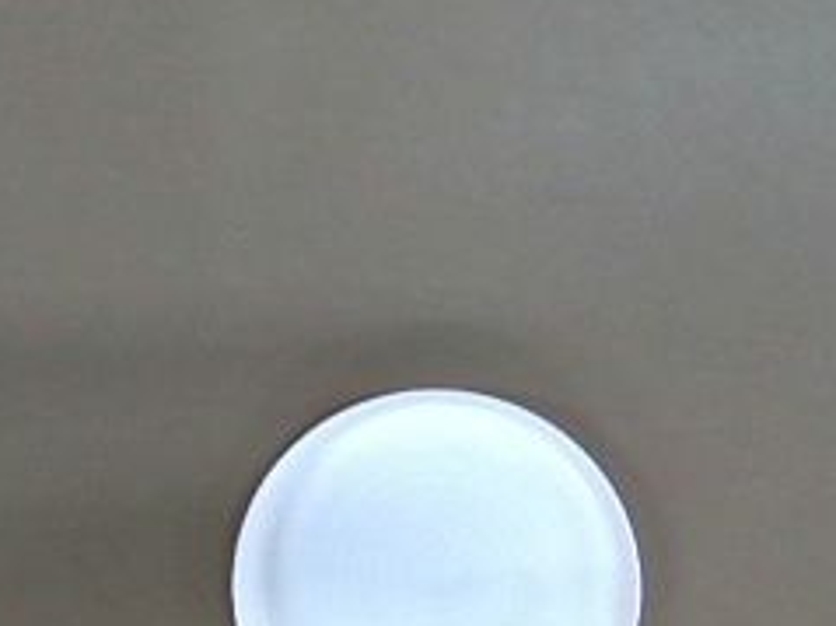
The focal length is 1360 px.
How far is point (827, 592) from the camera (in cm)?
62.3
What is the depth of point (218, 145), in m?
0.608
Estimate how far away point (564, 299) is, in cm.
61.3
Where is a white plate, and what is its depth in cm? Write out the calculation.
Location: (428, 533)
Edges: (236, 589), (638, 589)
Size in the image = 638 - 236 = 402 px
Actual size ≈ 18.3 cm
Depth = focal length · actual size / size in the image = 1360 · 18.3 / 402 = 61.9 cm
